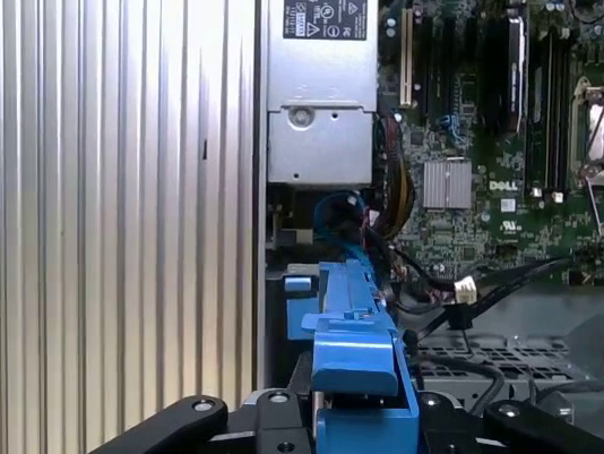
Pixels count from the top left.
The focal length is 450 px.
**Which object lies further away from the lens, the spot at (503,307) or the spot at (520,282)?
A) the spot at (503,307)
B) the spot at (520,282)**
A) the spot at (503,307)

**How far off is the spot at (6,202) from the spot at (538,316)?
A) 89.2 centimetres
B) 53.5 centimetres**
B) 53.5 centimetres

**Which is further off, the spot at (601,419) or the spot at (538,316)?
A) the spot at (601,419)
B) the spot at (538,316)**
B) the spot at (538,316)

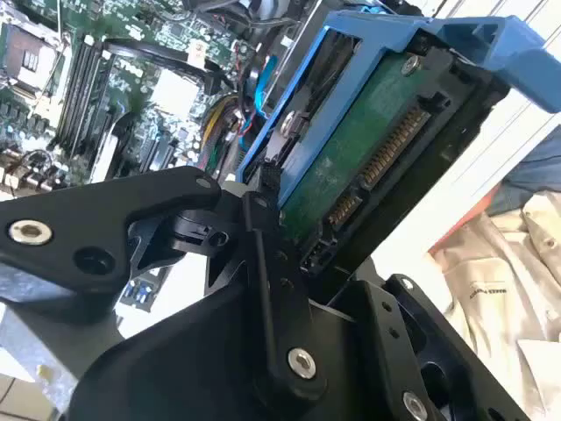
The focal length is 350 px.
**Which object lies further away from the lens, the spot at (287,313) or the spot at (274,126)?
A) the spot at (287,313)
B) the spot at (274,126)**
B) the spot at (274,126)

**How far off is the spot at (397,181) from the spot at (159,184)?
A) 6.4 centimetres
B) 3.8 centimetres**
A) 6.4 centimetres

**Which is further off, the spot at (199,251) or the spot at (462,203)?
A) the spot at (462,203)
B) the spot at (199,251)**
A) the spot at (462,203)

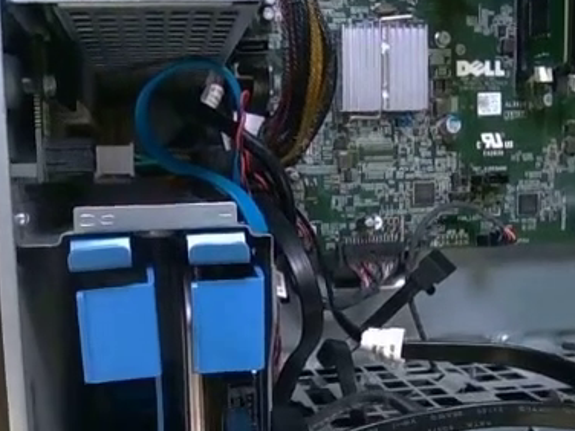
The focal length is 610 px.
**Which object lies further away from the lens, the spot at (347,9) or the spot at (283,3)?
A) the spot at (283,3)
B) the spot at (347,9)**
B) the spot at (347,9)

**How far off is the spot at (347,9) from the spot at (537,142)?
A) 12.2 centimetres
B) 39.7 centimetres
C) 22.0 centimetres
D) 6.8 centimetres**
A) 12.2 centimetres

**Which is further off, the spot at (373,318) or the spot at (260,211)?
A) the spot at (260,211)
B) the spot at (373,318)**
B) the spot at (373,318)

